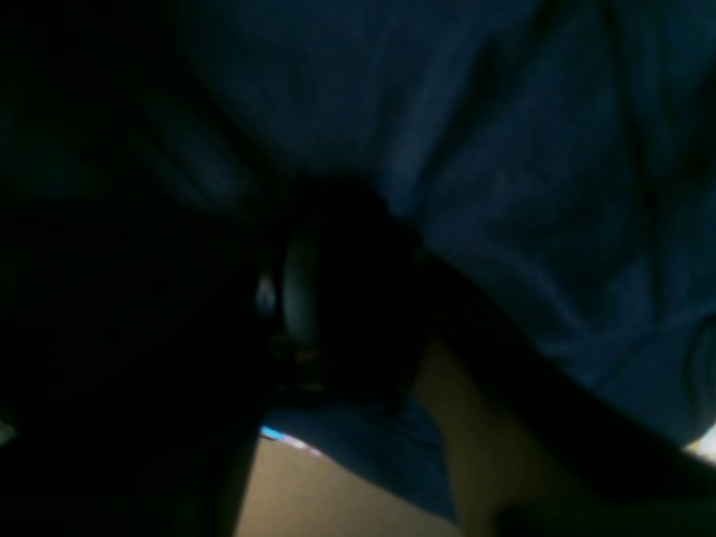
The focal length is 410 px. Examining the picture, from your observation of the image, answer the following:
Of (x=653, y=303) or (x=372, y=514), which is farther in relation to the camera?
(x=372, y=514)

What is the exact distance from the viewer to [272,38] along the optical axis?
10.2 cm

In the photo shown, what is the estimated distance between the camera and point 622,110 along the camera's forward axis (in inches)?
4.54

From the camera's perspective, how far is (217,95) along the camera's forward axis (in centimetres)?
10.3

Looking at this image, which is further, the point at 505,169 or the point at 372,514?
the point at 372,514

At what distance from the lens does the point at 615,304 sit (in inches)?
5.06

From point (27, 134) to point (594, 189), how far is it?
0.507 feet

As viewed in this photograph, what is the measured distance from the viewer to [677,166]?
12.2 centimetres

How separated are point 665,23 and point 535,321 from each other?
8.8cm

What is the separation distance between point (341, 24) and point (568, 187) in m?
0.078

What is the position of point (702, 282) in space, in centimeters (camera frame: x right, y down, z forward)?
(10.7, 0.4, 12.9)

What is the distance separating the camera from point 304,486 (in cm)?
17.0

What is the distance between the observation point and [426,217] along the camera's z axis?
0.120 meters

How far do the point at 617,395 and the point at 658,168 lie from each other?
0.076m

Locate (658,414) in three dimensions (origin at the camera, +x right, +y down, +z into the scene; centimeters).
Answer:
(10.5, 5.1, 14.5)

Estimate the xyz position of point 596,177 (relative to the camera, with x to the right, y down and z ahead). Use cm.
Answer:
(6.9, -2.6, 12.1)

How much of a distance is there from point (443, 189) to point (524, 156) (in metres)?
0.025

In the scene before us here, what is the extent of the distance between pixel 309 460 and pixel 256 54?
5.75 inches

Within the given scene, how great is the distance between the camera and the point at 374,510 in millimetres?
180

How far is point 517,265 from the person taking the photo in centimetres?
12.5
